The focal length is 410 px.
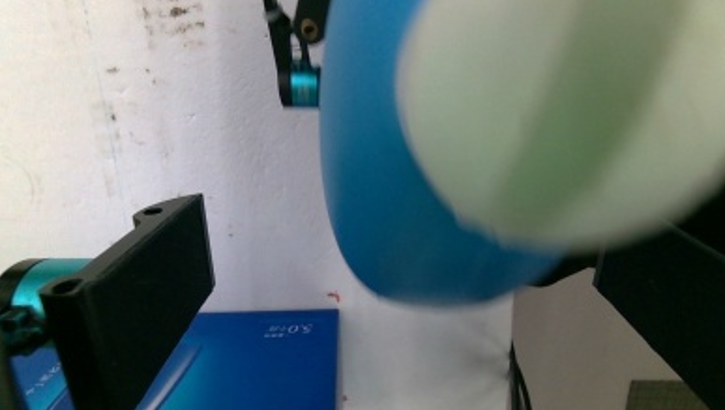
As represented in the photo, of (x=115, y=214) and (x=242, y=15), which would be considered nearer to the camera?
(x=242, y=15)

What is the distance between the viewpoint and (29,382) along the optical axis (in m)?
0.245

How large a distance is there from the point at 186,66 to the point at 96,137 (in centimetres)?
8.3

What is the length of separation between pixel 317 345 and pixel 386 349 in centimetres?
8.2

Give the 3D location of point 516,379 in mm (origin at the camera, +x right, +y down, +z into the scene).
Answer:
(130, 148, 344)

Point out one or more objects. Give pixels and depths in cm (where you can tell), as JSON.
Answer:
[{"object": "blurred cap", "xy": [577, 107]}, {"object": "box", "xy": [242, 369], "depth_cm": 25.4}]

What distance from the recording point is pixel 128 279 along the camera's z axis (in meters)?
0.069

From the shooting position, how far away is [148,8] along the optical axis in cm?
26.9

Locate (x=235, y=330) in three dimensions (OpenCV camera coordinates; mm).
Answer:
(-93, 92, 299)

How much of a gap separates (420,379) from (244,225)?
0.196m

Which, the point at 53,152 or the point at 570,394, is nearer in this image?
the point at 53,152

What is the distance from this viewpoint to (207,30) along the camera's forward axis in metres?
0.273

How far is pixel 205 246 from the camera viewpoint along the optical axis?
97 mm

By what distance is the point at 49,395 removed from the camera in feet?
0.766

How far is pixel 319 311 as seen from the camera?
12.65 inches

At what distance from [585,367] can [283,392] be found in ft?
3.753

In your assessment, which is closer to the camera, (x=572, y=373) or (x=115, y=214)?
(x=115, y=214)

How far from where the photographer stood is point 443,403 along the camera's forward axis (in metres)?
0.354
